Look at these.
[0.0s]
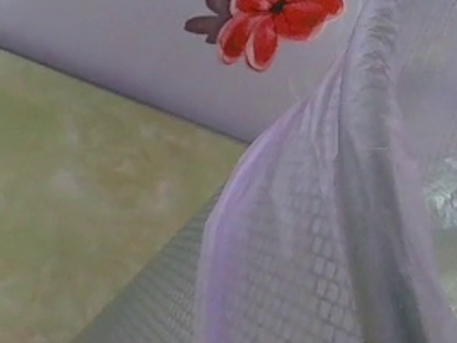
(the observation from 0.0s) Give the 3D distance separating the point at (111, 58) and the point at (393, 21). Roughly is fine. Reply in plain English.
That's roughly 0.36m.
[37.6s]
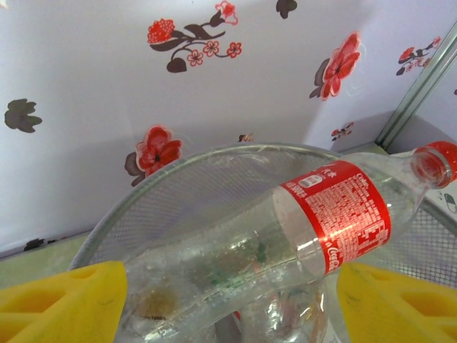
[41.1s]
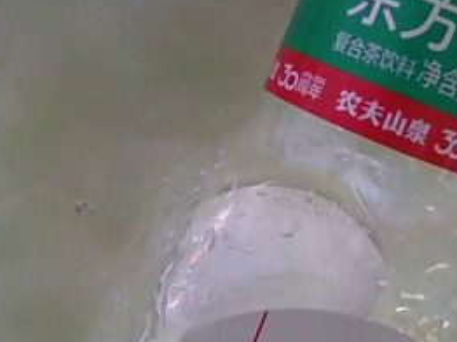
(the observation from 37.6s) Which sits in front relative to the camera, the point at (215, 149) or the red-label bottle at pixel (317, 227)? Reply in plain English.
The red-label bottle at pixel (317, 227), it seems.
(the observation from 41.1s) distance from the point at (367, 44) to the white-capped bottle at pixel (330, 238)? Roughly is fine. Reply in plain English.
Close to 0.03m.
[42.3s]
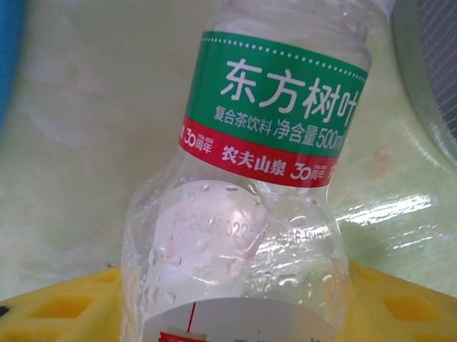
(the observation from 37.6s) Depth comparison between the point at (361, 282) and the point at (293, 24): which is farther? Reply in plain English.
The point at (293, 24) is deeper.
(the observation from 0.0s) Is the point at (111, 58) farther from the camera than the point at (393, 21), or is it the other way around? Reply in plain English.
The point at (111, 58) sits farther back.
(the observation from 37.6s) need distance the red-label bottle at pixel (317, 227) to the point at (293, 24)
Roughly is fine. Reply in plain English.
Approximately 0.32m.
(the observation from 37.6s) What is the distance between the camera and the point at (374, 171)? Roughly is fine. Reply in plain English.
I'd say 0.17m.
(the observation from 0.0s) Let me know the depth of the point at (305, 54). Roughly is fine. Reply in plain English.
Approximately 0.49m.
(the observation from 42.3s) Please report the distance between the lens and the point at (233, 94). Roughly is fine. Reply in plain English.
0.07m from the camera.
